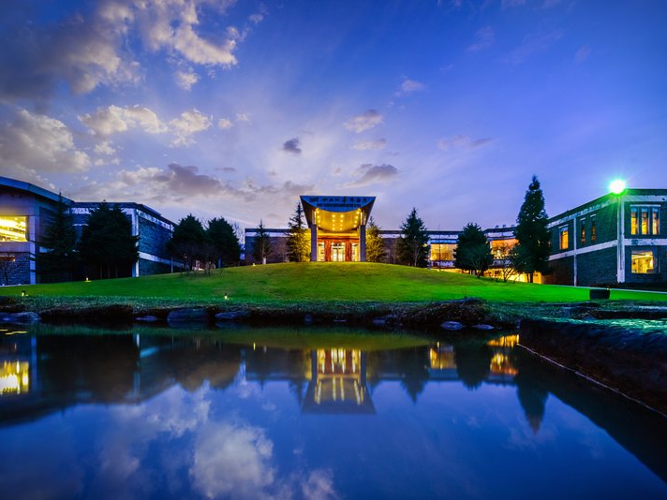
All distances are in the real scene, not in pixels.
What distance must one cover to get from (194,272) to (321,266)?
11814 mm

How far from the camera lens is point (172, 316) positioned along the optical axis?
12201 millimetres

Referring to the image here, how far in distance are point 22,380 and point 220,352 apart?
2.84 meters

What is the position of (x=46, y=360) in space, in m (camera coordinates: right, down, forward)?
(-4.95, 1.90, 5.72)

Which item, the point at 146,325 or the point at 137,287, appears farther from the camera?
the point at 137,287

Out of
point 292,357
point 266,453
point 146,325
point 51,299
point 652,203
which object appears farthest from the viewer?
point 652,203

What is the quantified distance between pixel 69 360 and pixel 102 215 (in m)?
35.2

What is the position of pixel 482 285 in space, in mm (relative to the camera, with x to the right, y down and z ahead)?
(11762, 2770, 25863)

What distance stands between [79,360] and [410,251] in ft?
154

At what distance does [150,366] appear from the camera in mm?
5260

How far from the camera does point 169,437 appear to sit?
281 cm

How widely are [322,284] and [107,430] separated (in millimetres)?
21825

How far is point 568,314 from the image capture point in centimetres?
1033

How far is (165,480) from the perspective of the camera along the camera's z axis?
217 cm

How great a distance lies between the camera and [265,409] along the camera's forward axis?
3.47 meters

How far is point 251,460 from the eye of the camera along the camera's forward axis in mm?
2457

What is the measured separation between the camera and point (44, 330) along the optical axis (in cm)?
975

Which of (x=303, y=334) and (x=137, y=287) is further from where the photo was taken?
(x=137, y=287)

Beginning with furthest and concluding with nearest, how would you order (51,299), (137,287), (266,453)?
1. (137,287)
2. (51,299)
3. (266,453)

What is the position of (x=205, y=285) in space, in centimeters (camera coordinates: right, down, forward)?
(-934, 258, 2420)

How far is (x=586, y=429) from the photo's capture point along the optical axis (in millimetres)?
2975

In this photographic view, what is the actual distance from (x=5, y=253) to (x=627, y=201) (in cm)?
5993

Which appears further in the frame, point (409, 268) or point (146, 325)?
point (409, 268)
